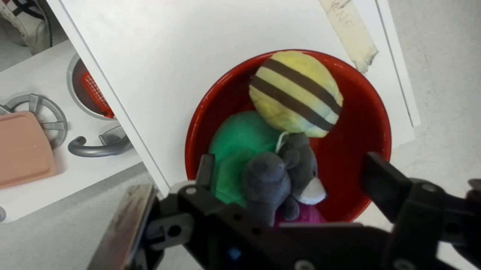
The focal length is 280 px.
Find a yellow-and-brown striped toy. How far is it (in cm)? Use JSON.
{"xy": [296, 96], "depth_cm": 15.6}
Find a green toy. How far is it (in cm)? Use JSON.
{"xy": [246, 137], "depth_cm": 19.9}
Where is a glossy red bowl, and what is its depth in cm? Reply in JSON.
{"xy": [359, 134], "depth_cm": 22.8}
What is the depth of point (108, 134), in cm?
62.0
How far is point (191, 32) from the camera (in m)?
0.23
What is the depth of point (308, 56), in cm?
17.1
